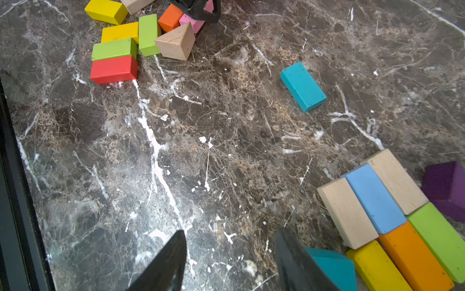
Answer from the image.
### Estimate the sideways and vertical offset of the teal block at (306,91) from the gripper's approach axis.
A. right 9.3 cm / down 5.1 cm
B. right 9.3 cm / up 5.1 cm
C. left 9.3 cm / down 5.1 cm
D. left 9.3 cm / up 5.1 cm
B. right 9.3 cm / up 5.1 cm

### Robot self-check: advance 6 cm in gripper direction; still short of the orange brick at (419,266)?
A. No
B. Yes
A. No

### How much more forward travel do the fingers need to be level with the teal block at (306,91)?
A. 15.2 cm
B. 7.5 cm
A. 15.2 cm

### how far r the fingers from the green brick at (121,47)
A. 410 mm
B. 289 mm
B. 289 mm

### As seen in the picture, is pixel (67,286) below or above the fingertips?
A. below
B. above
A. below

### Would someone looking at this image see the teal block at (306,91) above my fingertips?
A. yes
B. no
A. yes

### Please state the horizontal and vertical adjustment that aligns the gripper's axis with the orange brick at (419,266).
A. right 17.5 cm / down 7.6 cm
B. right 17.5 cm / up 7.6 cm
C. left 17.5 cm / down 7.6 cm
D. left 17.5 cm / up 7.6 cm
A. right 17.5 cm / down 7.6 cm

